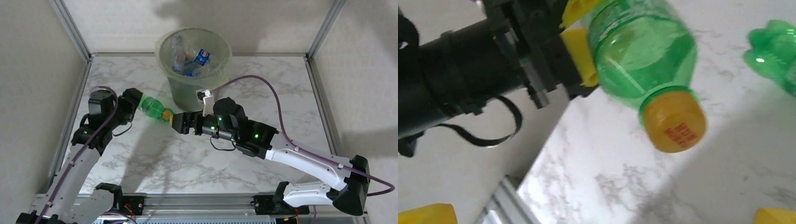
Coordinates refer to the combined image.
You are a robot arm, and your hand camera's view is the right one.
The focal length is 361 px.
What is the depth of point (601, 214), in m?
0.492
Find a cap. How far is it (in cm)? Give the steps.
Pixel: (674, 121)
Edge pixels: (660, 94), (688, 148)
Size in pixels = sqrt((688 - 660)**2 + (148 - 94)**2) = 61 px
Actual size ~ 3.0 cm
Depth = focal length * actual size / size in pixels = 361 * 3.0 / 61 = 17.8 cm
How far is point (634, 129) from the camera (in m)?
0.524
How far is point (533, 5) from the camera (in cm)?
21.9
